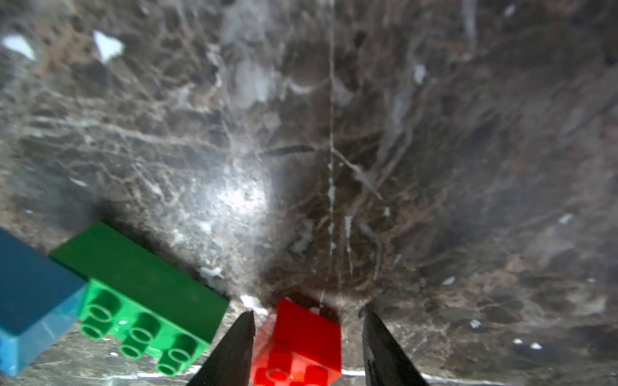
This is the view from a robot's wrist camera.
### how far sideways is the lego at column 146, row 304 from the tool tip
6.2 centimetres left

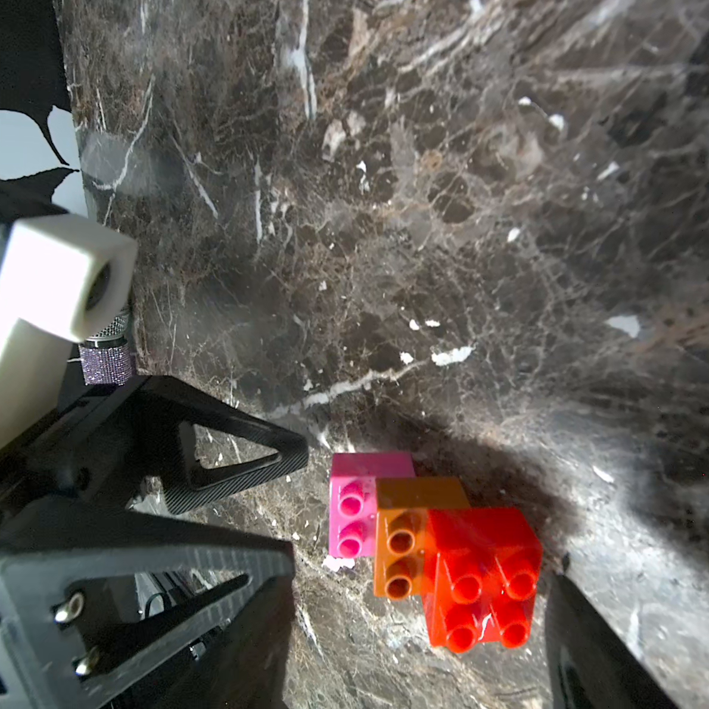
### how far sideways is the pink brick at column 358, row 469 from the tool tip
2.2 centimetres left

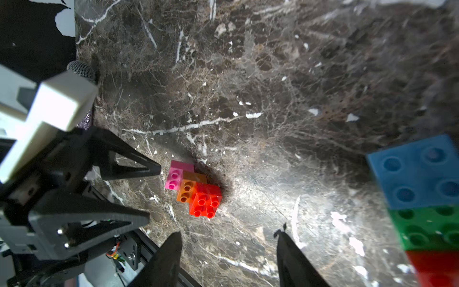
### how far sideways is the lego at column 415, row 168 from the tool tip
10.1 centimetres right

